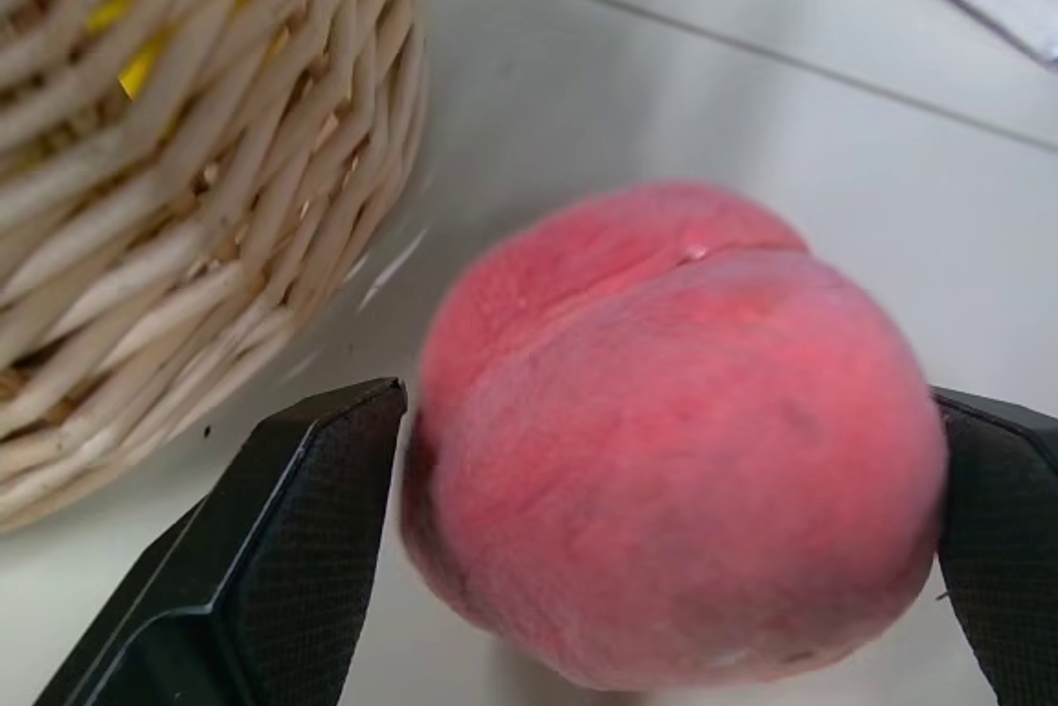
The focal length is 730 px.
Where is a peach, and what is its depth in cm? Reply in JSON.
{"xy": [671, 432], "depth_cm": 7.0}
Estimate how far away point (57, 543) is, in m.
0.117
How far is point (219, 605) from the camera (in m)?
0.057
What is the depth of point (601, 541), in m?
0.071
